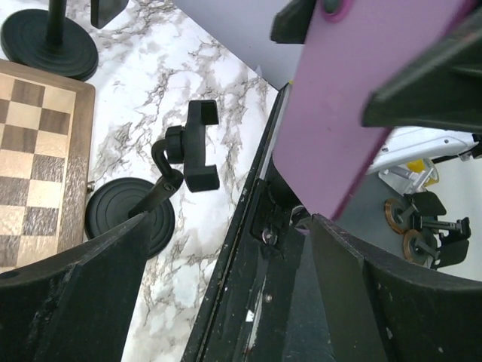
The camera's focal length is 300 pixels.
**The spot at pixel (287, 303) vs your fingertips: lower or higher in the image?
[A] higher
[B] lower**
[B]

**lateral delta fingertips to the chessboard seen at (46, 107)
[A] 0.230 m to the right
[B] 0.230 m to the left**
[B]

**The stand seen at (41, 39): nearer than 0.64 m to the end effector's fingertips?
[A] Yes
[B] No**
[A]

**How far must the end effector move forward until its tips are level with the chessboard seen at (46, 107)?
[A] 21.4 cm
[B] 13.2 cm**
[A]

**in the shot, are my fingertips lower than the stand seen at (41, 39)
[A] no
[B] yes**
[B]

